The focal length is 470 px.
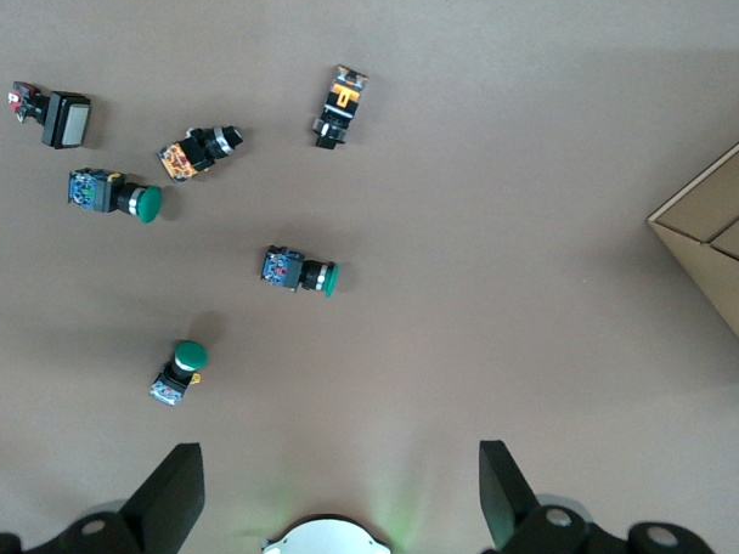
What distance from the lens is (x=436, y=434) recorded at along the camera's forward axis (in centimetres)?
62.7

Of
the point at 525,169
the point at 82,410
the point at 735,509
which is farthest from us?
the point at 735,509

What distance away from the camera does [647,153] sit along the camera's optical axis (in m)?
0.489

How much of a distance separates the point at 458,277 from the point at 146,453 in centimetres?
46.9

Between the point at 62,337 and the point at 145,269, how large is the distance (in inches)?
5.51

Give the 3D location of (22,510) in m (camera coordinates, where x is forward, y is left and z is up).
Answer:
(0.652, 0.483, -0.326)

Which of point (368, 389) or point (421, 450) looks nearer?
point (368, 389)

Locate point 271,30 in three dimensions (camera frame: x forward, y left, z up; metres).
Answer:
(0.431, 0.090, 0.227)

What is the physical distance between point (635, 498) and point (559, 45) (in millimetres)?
641

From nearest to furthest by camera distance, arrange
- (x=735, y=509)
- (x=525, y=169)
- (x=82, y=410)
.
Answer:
(x=525, y=169) → (x=82, y=410) → (x=735, y=509)

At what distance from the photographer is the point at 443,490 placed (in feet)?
2.189

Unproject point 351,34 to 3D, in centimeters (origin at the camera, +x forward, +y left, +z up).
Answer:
(43.5, 1.6, 22.5)

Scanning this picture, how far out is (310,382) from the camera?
23.03 inches

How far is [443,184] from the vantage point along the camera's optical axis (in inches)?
19.43

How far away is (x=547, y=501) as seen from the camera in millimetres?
684

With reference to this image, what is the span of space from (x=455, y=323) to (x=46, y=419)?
0.527m

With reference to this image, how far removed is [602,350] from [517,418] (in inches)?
5.53

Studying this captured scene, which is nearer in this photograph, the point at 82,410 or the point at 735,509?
the point at 82,410

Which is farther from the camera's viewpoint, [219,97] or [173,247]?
[173,247]

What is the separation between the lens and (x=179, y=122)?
1.507 feet

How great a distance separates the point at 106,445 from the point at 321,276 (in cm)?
38.4

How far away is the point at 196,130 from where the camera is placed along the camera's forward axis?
445 mm

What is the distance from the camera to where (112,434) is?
1.986ft
